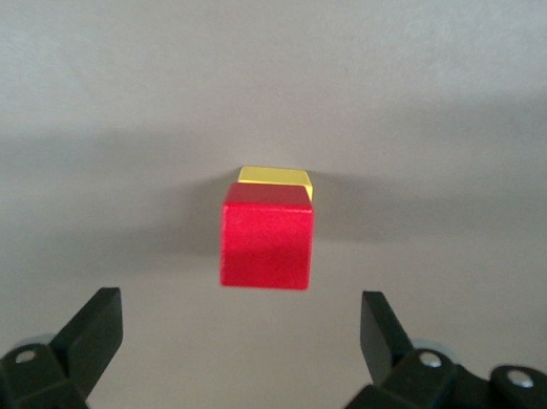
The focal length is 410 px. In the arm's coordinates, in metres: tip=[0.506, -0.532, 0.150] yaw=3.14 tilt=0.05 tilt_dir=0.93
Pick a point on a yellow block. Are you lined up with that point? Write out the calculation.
Yellow block: at (251, 173)
Where the gripper would land: (252, 260)
Offset right in the picture ≈ -0.005 m
Offset up in the picture ≈ 0.037 m
Picture right, in the arm's axes = (cos(yaw), sin(yaw)) = (cos(3.14), sin(3.14)) = (-1.000, 0.002)
Picture up, in the arm's axes = (-sin(yaw), cos(yaw)) = (-0.002, -1.000)
Move = offset right · picture right + offset up · picture up = -0.005 · (-1.000, 0.002) + 0.037 · (-0.002, -1.000) = (0.005, -0.037) m
New position = tip + move = (0.506, -0.532) + (0.005, -0.037) = (0.511, -0.569) m
Length of the move = √(0.005² + (-0.037)²) = 0.037 m
Lined up (within 0.02 m)? 0.037 ≥ 0.02, so no
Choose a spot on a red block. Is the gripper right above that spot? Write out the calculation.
Red block: at (268, 219)
Where the gripper would land: (252, 260)
Offset right in the picture ≈ 0.010 m
Offset up in the picture ≈ 0.023 m
Picture right, in the arm's axes = (cos(yaw), sin(yaw)) = (cos(3.14), sin(3.14)) = (-1.000, 0.002)
Picture up, in the arm's axes = (-sin(yaw), cos(yaw)) = (-0.002, -1.000)
Move = offset right · picture right + offset up · picture up = 0.010 · (-1.000, 0.002) + 0.023 · (-0.002, -1.000) = (-0.010, -0.023) m
New position = tip + move = (0.506, -0.532) + (-0.010, -0.023) = (0.496, -0.555) m
Length of the move = √((-0.010)² + (-0.023)²) = 0.025 m
Lined up (within 0.02 m)? 0.025 ≥ 0.02, so no
